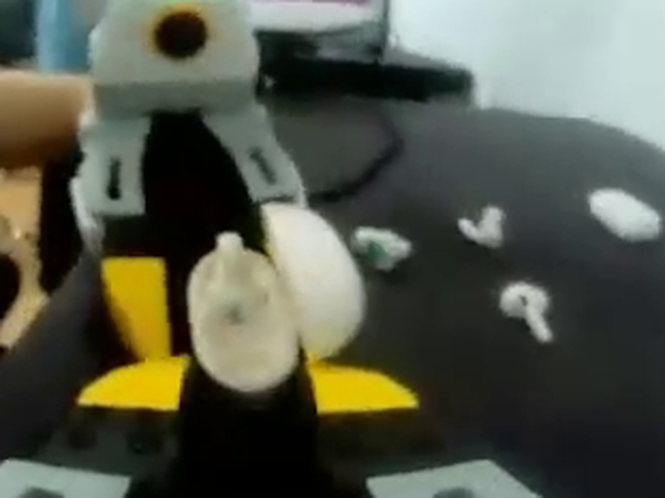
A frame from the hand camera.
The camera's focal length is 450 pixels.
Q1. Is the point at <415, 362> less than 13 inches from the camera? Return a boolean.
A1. True

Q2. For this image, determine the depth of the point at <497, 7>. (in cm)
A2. 109.5 centimeters.

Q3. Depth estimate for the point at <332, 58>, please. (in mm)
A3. 1190 millimeters.

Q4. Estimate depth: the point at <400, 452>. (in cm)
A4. 7.4 centimeters.

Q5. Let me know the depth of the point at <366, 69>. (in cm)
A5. 122.4 centimeters.

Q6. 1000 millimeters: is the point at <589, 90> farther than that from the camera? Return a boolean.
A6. False

